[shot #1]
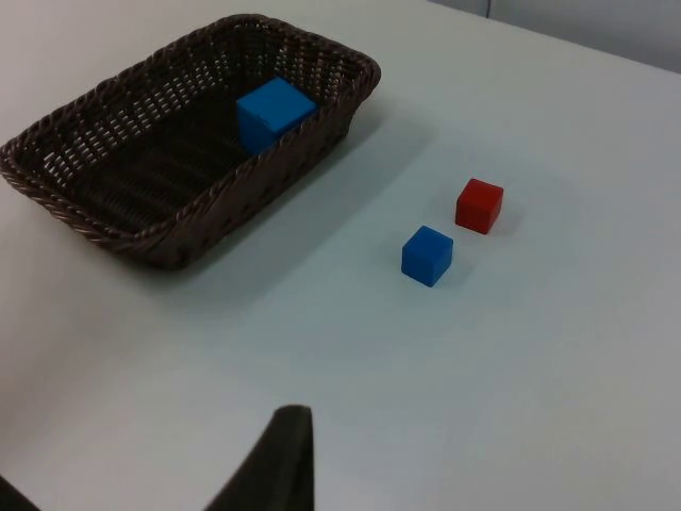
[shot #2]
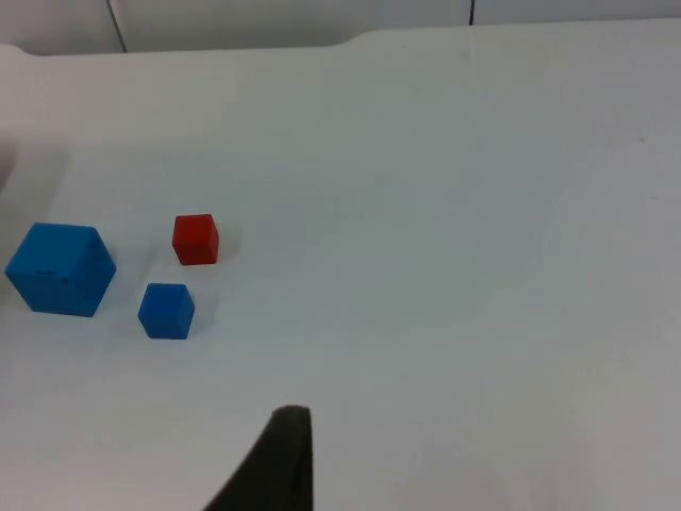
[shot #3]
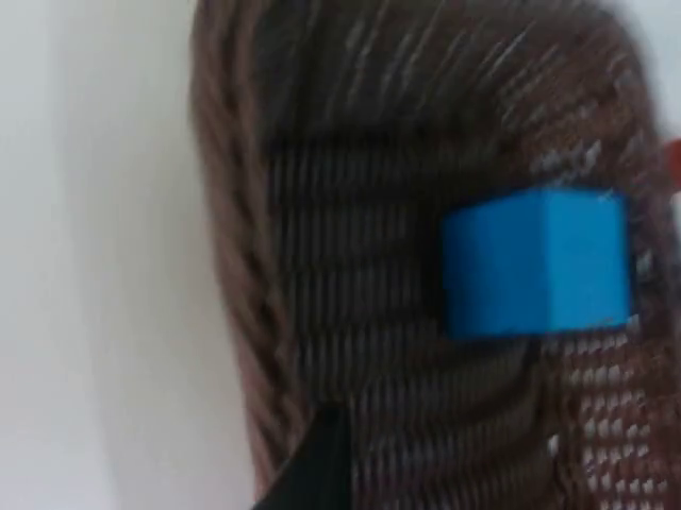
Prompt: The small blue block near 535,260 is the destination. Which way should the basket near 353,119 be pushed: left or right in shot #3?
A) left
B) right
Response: B) right

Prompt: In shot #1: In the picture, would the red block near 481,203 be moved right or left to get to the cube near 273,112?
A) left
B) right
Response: A) left

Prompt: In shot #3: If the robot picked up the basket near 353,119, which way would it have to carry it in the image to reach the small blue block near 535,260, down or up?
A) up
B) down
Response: B) down

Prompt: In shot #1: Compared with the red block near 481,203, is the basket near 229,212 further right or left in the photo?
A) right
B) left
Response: B) left

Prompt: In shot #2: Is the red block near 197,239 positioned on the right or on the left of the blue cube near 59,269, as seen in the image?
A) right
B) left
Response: A) right

